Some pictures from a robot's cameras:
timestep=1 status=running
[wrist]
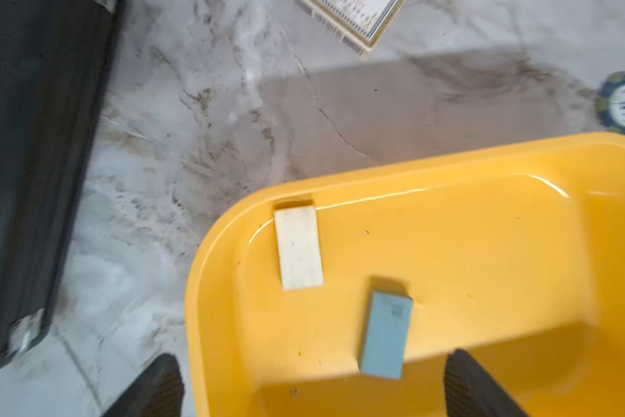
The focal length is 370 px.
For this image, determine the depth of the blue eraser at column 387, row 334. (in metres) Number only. 0.217
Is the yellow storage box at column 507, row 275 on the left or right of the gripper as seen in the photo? right
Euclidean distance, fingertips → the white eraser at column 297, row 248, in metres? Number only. 0.121
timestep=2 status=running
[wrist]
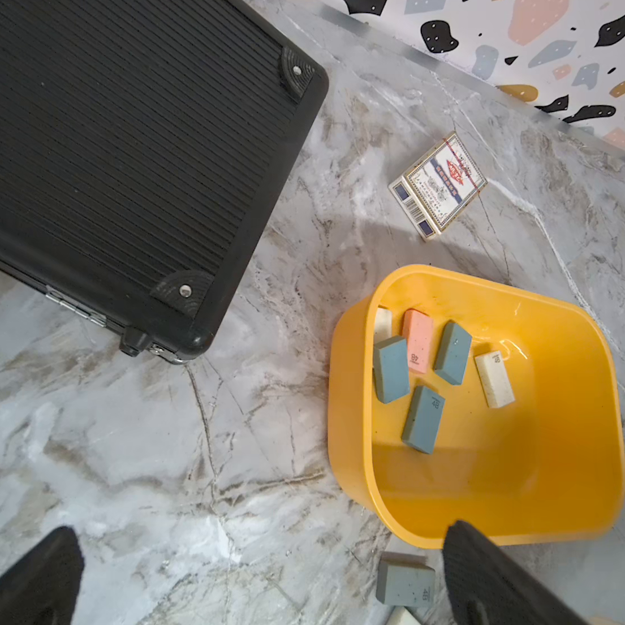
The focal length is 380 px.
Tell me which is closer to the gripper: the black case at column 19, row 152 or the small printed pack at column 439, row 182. black case
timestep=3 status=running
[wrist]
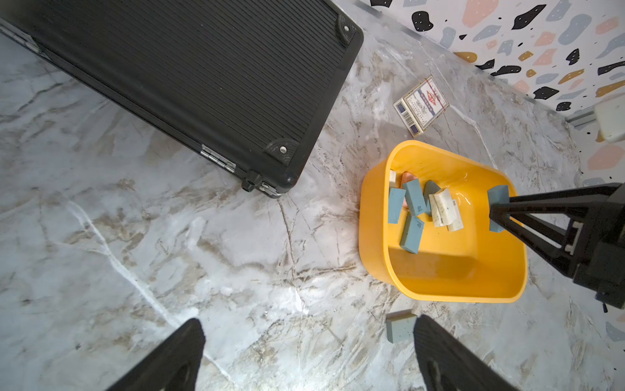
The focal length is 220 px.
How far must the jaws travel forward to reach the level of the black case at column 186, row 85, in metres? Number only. 0.132
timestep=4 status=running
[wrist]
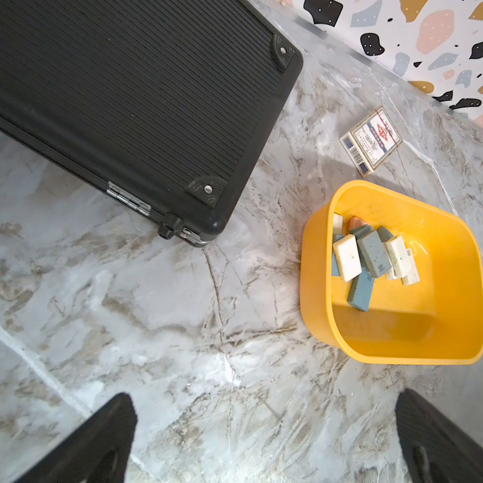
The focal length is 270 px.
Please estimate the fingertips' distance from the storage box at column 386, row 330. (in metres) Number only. 0.285
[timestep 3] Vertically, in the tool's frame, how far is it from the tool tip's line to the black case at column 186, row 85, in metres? up 0.088
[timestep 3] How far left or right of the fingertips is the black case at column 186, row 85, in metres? left 0.097
